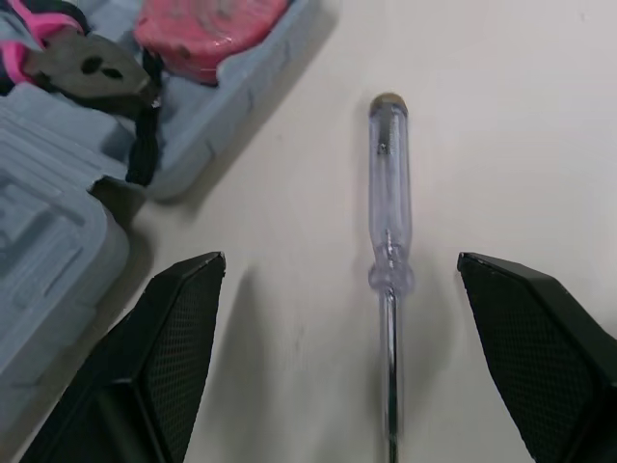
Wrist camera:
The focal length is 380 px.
depth diff the spot at (67, 79) - the spot at (559, 266)	3.8 cm
camera range to the spot at (178, 74)	14.4 cm
the spot at (300, 95) z-depth	13.7 cm
the spot at (565, 294) compared to the spot at (164, 224), nearer	The spot at (565, 294)
spatial distance the spot at (300, 95) to the spot at (565, 294)	10.6 cm
the spot at (262, 368) camera distance	10.2 cm
